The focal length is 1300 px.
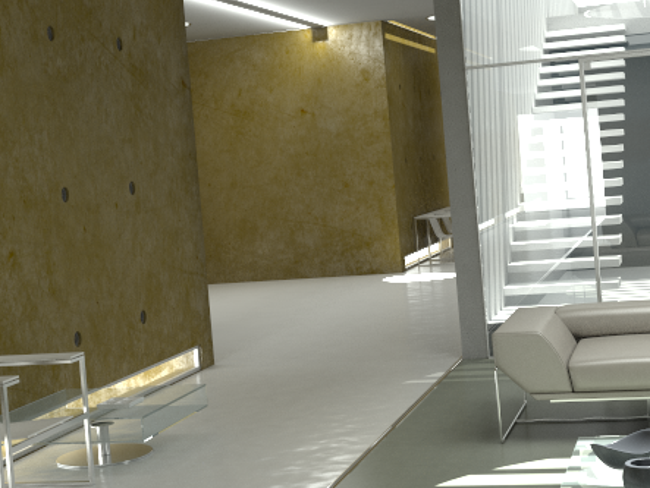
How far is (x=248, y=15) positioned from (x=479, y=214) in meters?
6.48

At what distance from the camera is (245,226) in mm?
17482

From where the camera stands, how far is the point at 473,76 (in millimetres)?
9338

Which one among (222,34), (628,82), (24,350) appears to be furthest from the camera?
(222,34)

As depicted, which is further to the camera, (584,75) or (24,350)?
(584,75)

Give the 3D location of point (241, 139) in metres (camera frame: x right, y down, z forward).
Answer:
(-1.12, -1.40, 17.39)

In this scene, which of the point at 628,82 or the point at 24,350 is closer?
the point at 24,350

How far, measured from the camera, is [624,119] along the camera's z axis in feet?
29.7

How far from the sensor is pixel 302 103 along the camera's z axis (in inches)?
674

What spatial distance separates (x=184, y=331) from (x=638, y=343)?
3.99 metres

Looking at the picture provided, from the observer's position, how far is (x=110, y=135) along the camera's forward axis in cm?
874

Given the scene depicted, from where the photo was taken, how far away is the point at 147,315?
914 centimetres

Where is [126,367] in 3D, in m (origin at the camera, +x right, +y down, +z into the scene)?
(-1.32, 0.82, 8.78)

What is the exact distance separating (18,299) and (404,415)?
2321 millimetres

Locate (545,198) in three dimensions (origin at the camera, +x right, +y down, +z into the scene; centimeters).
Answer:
(157, -33, 928)

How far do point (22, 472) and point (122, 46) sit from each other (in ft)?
10.8

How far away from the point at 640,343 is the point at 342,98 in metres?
10.5

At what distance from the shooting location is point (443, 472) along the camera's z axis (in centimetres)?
622

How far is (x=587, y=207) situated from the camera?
920 cm

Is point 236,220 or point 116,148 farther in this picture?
point 236,220

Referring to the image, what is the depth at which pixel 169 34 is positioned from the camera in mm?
9833

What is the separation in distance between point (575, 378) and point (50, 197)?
11.0ft

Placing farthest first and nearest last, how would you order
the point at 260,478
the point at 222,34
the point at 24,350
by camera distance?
the point at 222,34 > the point at 24,350 > the point at 260,478
